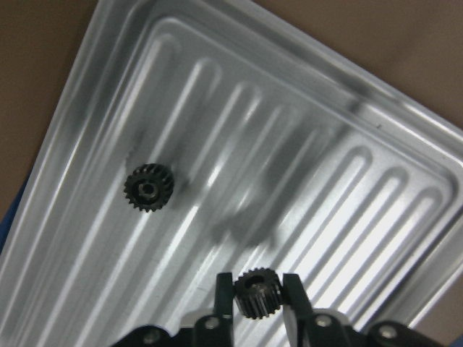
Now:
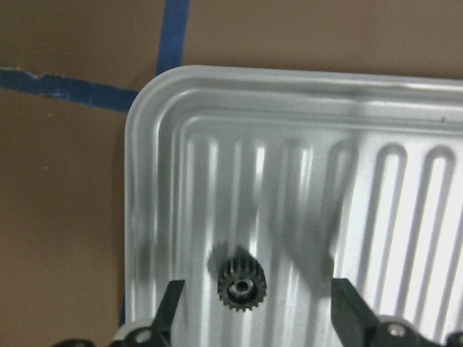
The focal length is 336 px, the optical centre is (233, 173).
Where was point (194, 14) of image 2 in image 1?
out of view
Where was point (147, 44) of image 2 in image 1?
out of view
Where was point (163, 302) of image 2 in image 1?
on the gripper
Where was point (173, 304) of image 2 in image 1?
on the gripper
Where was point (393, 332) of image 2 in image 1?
on the gripper
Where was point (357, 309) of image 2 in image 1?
on the gripper
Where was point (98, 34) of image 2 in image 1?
out of view
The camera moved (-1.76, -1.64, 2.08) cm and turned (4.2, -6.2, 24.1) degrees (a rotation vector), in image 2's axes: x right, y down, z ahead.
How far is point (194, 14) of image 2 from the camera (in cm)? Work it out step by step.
In image 1: out of view, so can't triangulate
Estimated depth ≈ 13.7 cm
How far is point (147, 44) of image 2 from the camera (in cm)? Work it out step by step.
In image 1: out of view, so can't triangulate
Estimated depth ≈ 14.0 cm
